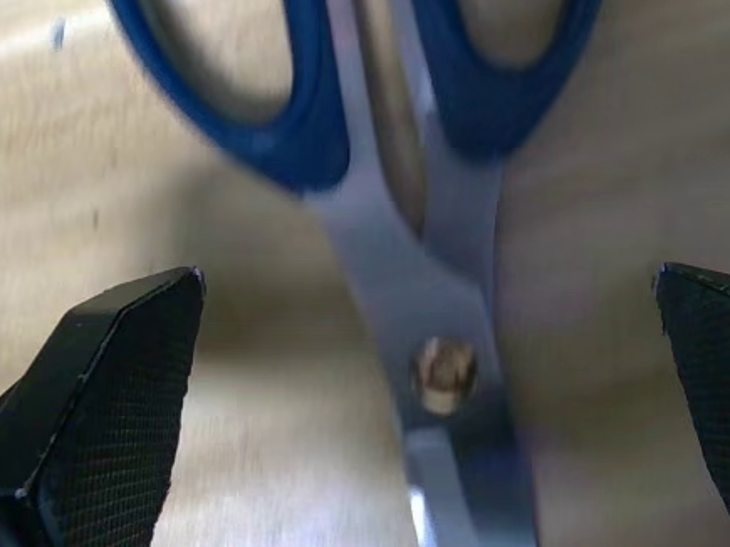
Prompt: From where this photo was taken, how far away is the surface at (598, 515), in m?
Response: About 0.107 m from the camera.

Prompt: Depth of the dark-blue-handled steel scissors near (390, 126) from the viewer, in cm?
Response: 11.0 cm from the camera.

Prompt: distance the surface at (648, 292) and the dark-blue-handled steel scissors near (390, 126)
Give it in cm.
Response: Best guess: 5.1 cm.

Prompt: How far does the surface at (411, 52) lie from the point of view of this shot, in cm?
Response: The surface at (411, 52) sits about 10.6 cm away.

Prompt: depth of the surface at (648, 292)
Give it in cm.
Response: Approximately 10.8 cm.

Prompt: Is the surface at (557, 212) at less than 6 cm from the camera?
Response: No

